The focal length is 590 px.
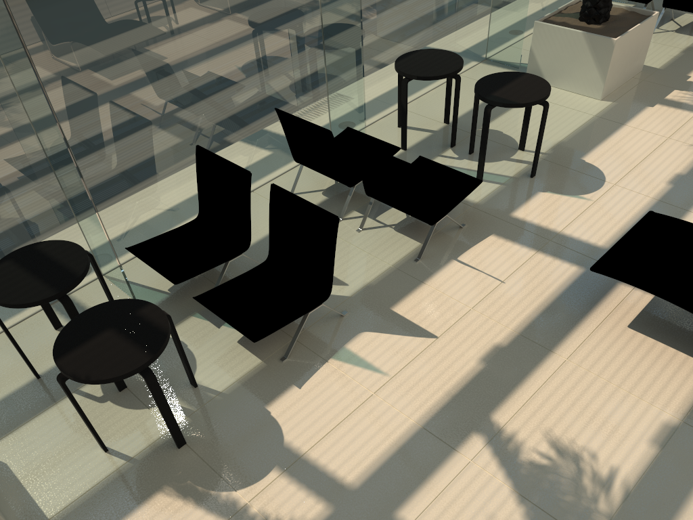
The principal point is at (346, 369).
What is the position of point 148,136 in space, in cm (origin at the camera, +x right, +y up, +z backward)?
(-162, 190, -482)

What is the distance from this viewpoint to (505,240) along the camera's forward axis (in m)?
5.14

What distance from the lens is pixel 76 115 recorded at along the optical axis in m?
4.33

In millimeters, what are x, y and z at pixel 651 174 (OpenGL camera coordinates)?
(2937, 1882, -5683)

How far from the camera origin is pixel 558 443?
3.73 m

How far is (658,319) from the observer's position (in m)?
4.40

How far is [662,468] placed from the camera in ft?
11.7

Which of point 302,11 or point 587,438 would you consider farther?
point 302,11

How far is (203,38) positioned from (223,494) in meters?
3.63

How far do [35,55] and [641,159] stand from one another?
5373 mm

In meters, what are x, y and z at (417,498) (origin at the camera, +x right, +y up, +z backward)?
(0.42, -0.77, -3.53)

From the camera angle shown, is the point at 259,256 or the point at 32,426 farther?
the point at 259,256

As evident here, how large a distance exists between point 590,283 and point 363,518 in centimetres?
271

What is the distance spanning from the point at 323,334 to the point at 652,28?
568 cm

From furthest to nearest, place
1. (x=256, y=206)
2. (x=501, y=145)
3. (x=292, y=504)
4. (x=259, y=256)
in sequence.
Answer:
(x=501, y=145) → (x=256, y=206) → (x=259, y=256) → (x=292, y=504)

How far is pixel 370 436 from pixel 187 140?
10.2ft

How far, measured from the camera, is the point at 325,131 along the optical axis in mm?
4881

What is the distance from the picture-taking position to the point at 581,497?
347 centimetres

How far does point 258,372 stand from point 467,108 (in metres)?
4.44

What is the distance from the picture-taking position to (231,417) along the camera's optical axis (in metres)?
4.02

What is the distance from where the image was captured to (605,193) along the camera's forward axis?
5520 millimetres

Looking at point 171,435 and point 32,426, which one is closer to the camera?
point 171,435

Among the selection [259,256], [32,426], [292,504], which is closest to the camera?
[292,504]
